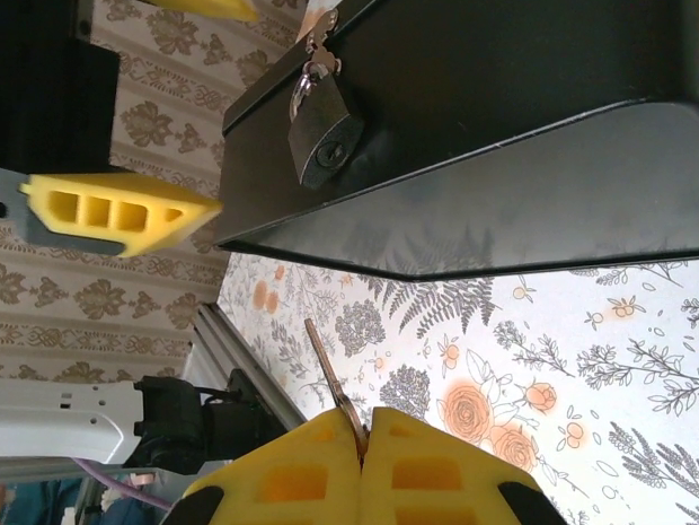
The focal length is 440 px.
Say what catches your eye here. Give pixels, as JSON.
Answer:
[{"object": "key", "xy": [328, 373]}]

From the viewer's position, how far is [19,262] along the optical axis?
2.050 feet

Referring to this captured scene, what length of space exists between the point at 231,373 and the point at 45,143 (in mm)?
469

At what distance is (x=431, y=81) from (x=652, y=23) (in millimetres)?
55

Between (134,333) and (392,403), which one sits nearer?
(392,403)

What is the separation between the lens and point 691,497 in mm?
197

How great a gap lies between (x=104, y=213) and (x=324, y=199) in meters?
0.084

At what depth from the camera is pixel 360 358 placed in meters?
0.404

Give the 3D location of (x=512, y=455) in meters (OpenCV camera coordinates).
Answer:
(0.101, 0.119, 0.269)

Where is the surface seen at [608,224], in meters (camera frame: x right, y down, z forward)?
(0.101, -0.015, 0.170)

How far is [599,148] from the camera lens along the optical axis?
10.6 centimetres

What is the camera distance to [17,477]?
2.171 feet

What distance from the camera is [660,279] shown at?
224 millimetres

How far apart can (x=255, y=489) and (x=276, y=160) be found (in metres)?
0.157

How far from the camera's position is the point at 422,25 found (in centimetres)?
13.4

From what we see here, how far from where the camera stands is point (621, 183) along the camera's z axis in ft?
0.418

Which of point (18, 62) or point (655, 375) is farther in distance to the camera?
point (655, 375)
